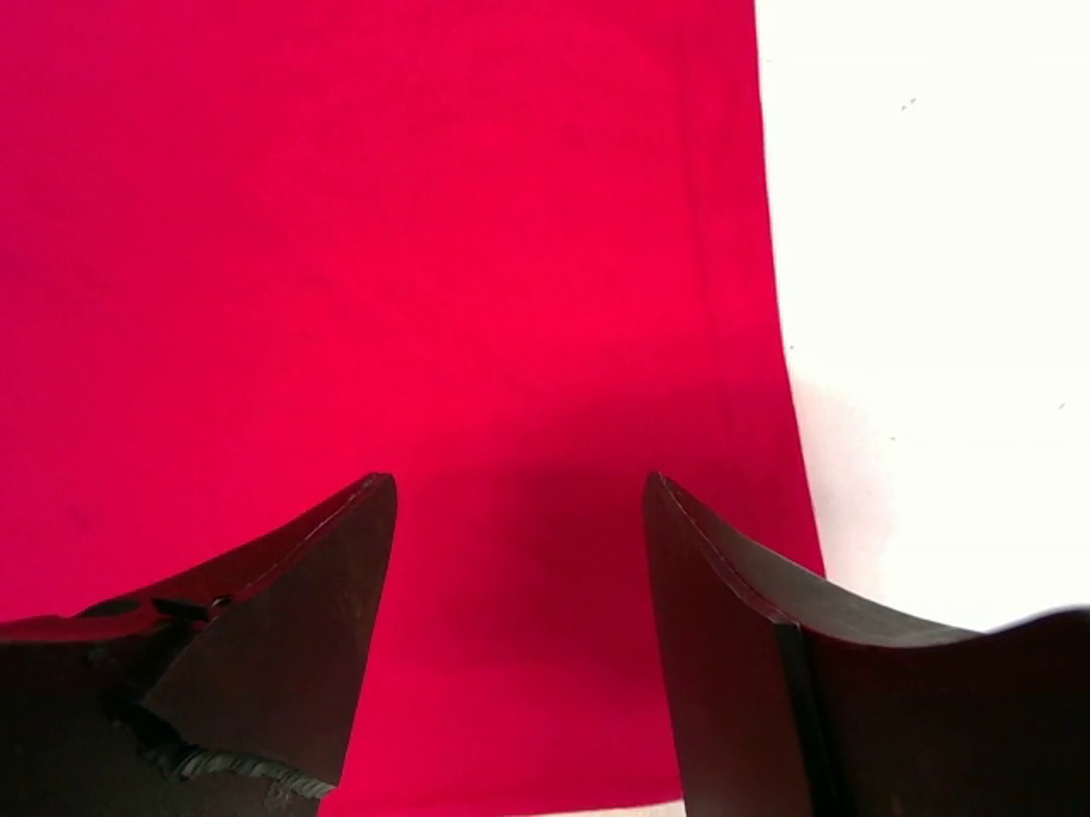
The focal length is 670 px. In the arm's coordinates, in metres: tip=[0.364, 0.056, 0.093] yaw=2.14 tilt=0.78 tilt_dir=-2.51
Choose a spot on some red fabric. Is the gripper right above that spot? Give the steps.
Red fabric: pixel (445, 245)
Spot straight below the gripper: (541, 441)
Offset right in the picture ≈ -0.033 m
Offset up in the picture ≈ 0.065 m
Picture right, in the arm's axes = (cos(yaw), sin(yaw)) = (cos(2.14), sin(2.14)) = (-0.539, 0.842)
Picture up, in the arm's axes = (-sin(yaw), cos(yaw)) = (-0.842, -0.539)
Move = offset right · picture right + offset up · picture up = -0.033 · (-0.539, 0.842) + 0.065 · (-0.842, -0.539) = (-0.037, -0.063) m
Goal = tip + move = (0.364, 0.056) + (-0.037, -0.063) = (0.327, -0.007) m
Distance to move = √((-0.037)² + (-0.063)²) = 0.073 m
Lined up (within 0.02 m)? 0.073 ≥ 0.02, so no
